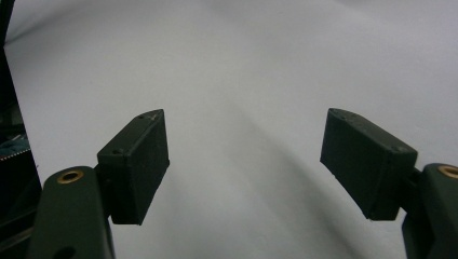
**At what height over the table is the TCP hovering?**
I'd estimate 3.2 centimetres.

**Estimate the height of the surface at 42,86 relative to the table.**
It's 0.0 centimetres up.

